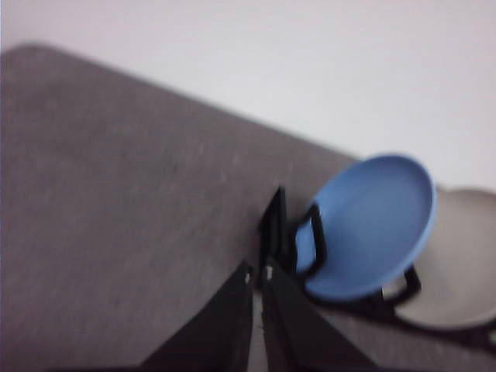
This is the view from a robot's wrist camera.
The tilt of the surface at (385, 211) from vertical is 15 deg.
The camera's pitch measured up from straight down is 56 deg.
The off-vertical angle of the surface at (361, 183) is 6 deg.
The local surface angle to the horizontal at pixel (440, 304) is 49 deg.
